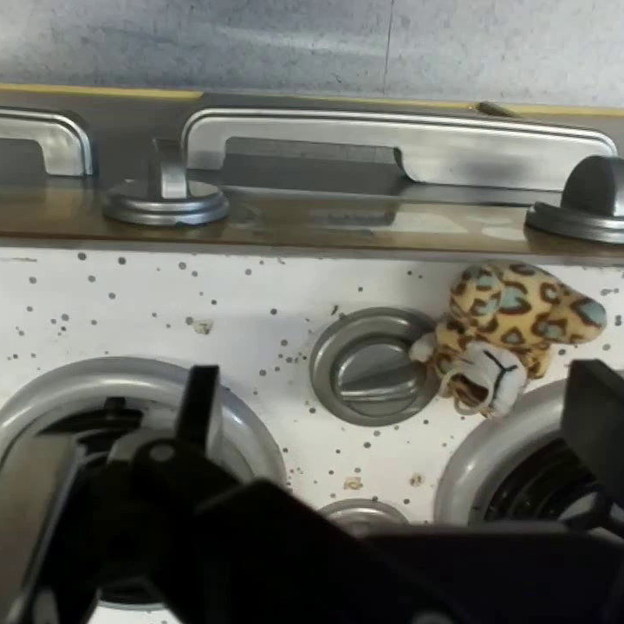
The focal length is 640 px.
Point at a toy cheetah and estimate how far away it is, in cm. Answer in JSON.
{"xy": [517, 315], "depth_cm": 21.4}
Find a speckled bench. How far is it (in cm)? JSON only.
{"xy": [243, 302], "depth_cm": 24.4}
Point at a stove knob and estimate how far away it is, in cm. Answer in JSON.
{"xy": [372, 378], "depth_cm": 25.2}
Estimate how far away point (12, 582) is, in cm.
7.8
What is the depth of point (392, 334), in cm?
24.5
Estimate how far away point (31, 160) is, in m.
0.377
